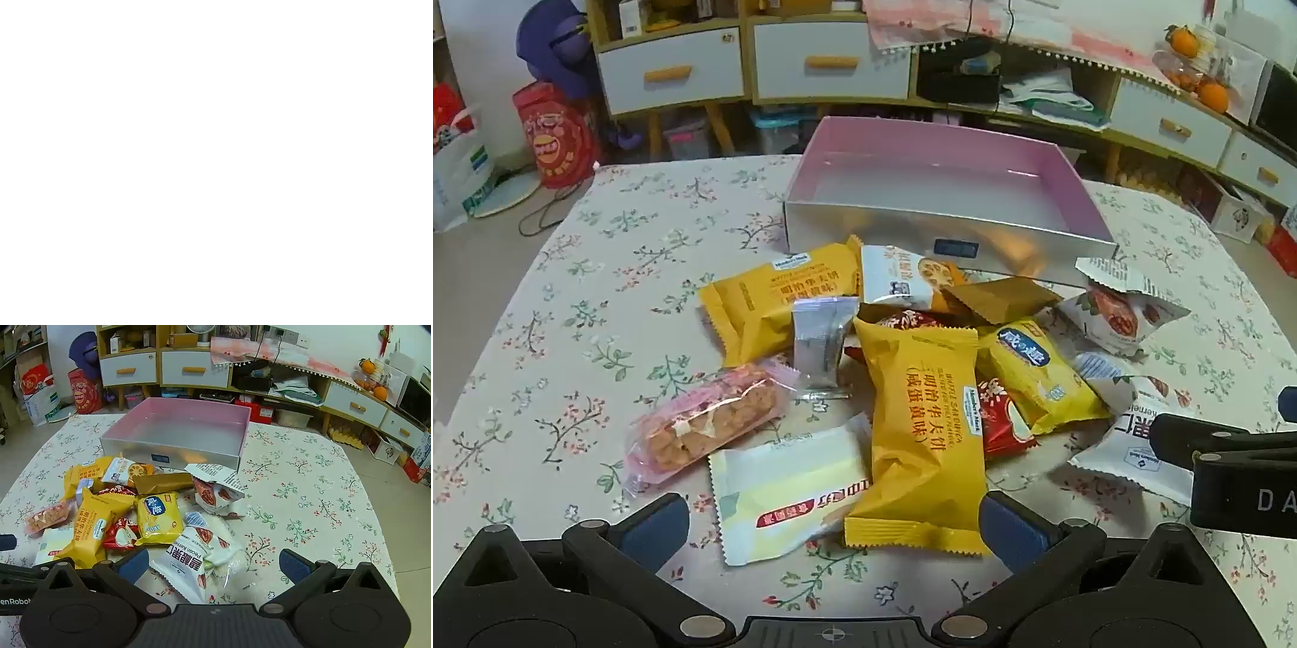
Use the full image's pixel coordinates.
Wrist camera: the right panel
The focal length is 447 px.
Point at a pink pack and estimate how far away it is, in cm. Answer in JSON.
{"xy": [709, 425], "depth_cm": 20.8}
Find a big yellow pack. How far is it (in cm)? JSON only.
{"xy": [924, 429], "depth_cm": 17.7}
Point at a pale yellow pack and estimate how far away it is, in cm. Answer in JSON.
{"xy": [787, 484], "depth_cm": 20.5}
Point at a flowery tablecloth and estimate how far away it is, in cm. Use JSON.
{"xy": [534, 288], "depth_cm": 31.8}
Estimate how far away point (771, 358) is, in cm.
25.2
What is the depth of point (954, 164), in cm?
41.8
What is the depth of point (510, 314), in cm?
30.1
